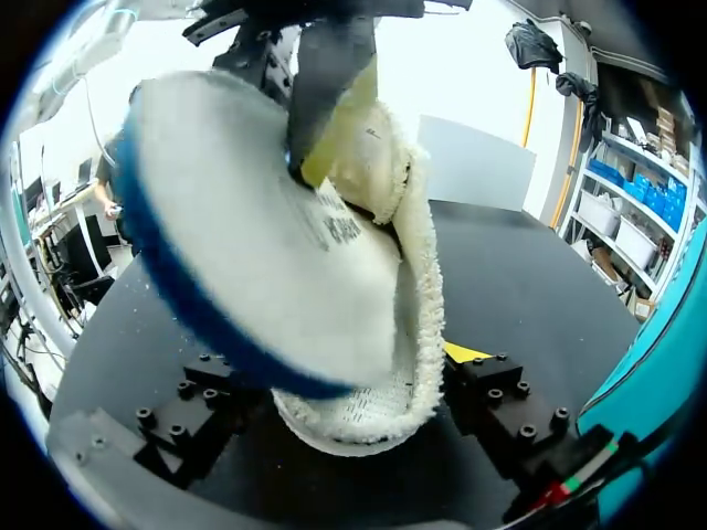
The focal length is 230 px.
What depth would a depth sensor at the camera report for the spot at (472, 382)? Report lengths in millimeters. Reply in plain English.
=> The spot at (472, 382) lies at roughly 70 millimetres from the camera.
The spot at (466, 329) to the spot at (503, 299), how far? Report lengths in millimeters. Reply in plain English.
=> Measured in 3D, the distance from the spot at (466, 329) to the spot at (503, 299) is 60 millimetres.
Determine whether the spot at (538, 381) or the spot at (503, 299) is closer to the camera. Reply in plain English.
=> The spot at (538, 381) and the spot at (503, 299) differ in depth, and the closer of them is the spot at (538, 381).
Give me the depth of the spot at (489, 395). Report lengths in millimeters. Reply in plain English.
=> As far as I can tell, the spot at (489, 395) is 62 millimetres from the camera.
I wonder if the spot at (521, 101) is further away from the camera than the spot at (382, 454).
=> Yes.
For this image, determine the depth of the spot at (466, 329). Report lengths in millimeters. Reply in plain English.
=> Looking through the camera, the spot at (466, 329) is about 144 millimetres away.
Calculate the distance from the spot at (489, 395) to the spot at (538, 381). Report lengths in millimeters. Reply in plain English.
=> Between the spot at (489, 395) and the spot at (538, 381), the distance is 90 millimetres.
